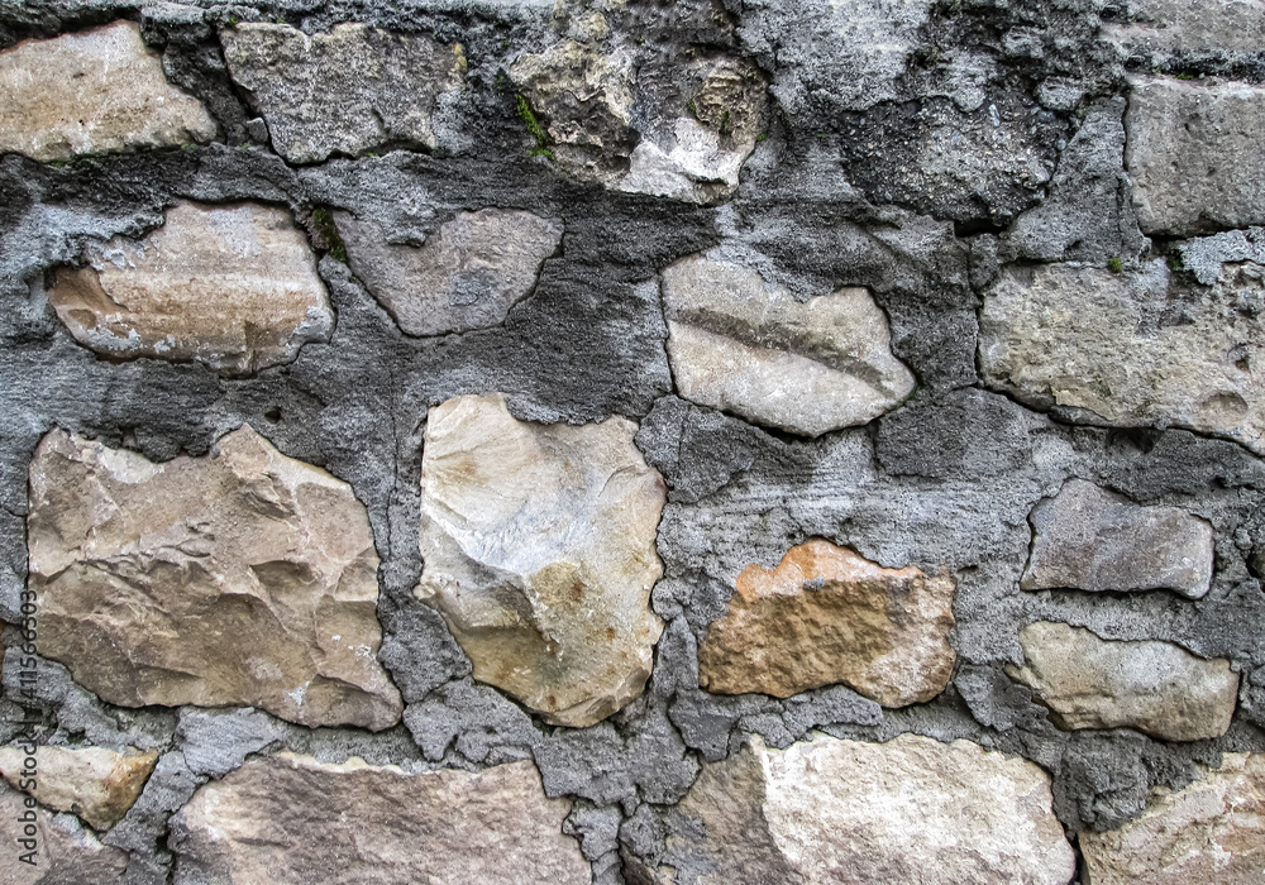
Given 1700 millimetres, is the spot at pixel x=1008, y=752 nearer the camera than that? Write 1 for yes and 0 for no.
1
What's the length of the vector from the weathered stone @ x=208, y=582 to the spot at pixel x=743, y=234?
Around 548 millimetres
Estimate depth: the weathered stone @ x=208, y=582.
Around 760 millimetres
